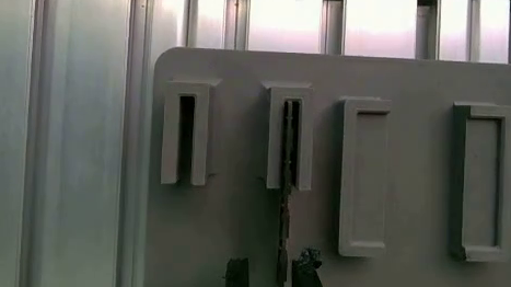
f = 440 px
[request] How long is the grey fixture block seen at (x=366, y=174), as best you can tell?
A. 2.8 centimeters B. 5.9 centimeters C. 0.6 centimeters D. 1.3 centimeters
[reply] B
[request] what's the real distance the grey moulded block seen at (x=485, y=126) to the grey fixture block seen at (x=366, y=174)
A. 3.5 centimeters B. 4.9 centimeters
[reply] B
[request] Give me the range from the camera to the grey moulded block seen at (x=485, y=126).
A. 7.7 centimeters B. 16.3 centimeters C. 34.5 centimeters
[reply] B
